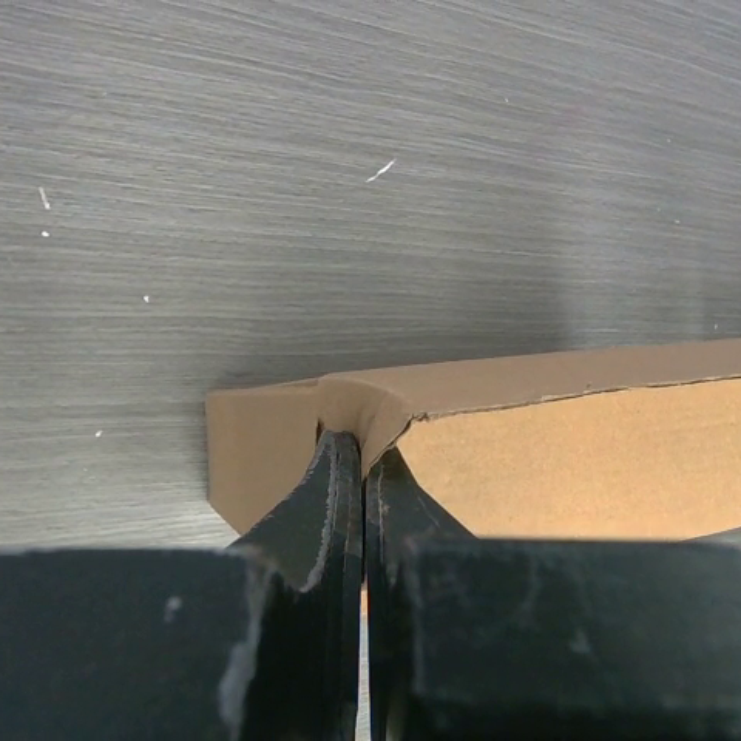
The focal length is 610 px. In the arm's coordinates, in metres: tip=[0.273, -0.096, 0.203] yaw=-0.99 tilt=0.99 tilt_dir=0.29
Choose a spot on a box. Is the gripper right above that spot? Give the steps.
Box: at (676, 440)
Going straight down, the gripper lands at: (271, 432)
Gap right in the picture ≈ 0.129 m
Gap up in the picture ≈ -0.002 m
Picture right, in the arm's axes = (cos(yaw), sin(yaw)) = (cos(-0.99), sin(-0.99)) = (0.549, -0.836)
Picture up, in the arm's axes = (-sin(yaw), cos(yaw)) = (0.836, 0.549)
Move = gap right × picture right + gap up × picture up = 0.129 × (0.549, -0.836) + (-0.002) × (0.836, 0.549) = (0.069, -0.109) m
Goal = tip + move = (0.273, -0.096) + (0.069, -0.109) = (0.342, -0.205) m
Distance to move = √(0.069² + (-0.109)²) = 0.129 m
Lined up (within 0.02 m)? 0.129 ≥ 0.02, so no
